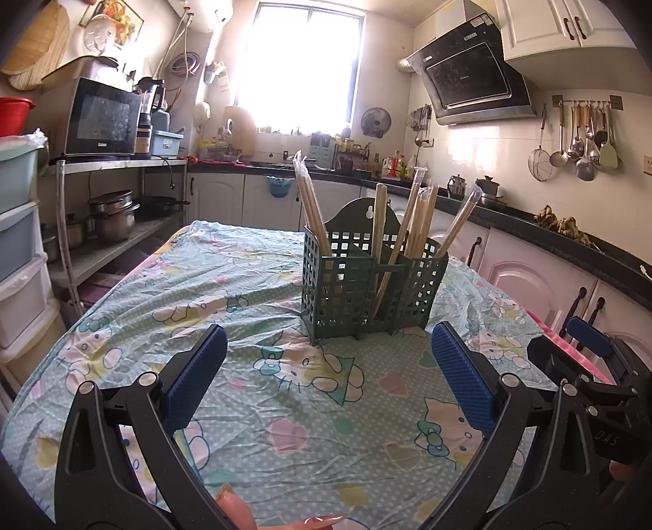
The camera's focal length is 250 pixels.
Distance of the point at (251, 66) from camera < 110 centimetres? Return a boolean. -> false
Give me the depth of the point at (335, 372). Spell it out. -> twenty-four centimetres
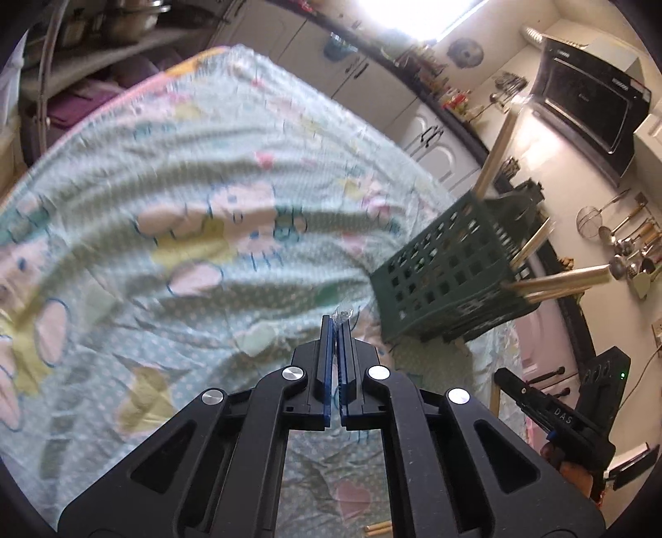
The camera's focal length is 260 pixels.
Distance of the point at (260, 115) from camera < 48 centimetres? Return a boolean. -> true
Give me the depth of the point at (422, 186). Spell it out. -> forty-nine centimetres
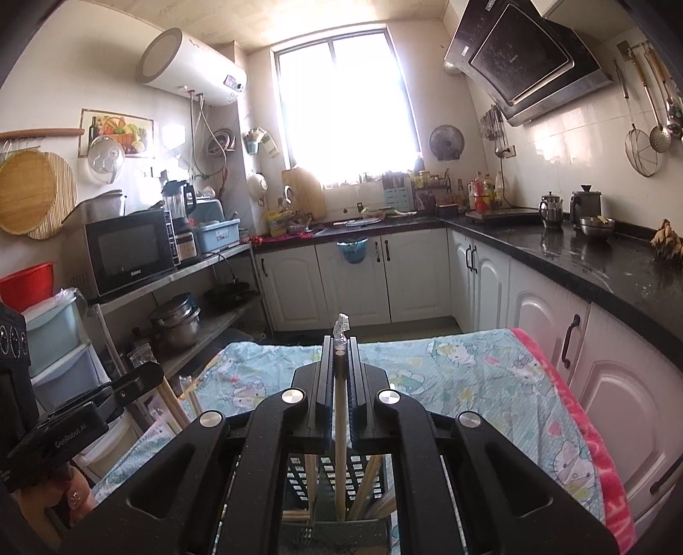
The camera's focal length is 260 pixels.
Distance of the point at (372, 122) from camera < 150 centimetres? Return a boolean. -> false
Give me the depth of the point at (291, 315). Spell it out. -> one hundred eighty centimetres
